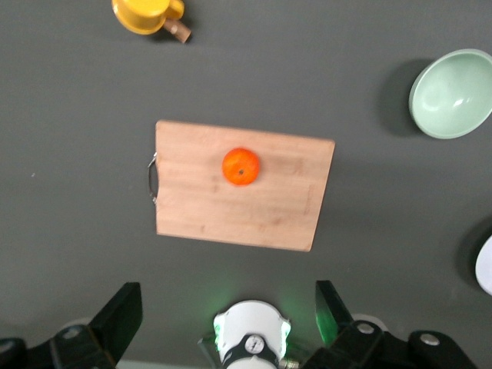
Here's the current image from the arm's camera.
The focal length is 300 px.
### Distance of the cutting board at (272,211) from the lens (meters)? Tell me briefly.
Maybe 0.604 m.

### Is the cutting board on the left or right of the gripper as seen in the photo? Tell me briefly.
My answer: right.

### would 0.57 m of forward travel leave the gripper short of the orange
no

